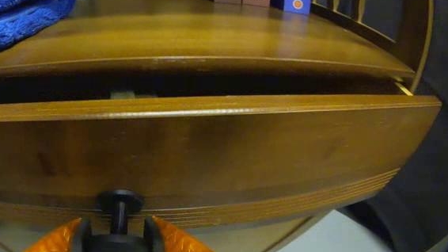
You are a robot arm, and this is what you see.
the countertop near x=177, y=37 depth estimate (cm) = 15
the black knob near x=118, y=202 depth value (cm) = 12
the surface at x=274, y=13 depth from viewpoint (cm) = 27
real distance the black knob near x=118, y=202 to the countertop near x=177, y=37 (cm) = 12
